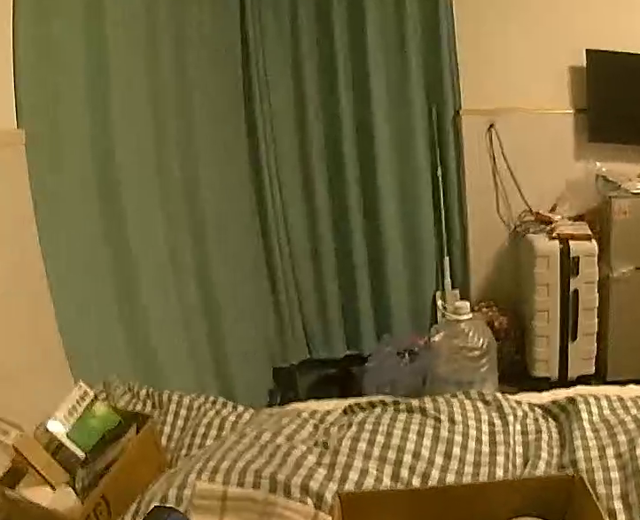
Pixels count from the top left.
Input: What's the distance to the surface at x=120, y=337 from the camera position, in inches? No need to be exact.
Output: Approx. 49 in
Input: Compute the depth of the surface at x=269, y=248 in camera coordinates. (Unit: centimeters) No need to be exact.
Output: Approx. 252 cm
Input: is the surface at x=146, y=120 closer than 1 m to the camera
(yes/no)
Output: No
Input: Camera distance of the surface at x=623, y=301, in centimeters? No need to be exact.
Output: Approx. 194 cm
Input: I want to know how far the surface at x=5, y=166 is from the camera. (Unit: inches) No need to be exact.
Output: Approx. 32 in
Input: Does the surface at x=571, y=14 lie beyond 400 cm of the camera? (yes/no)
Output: No
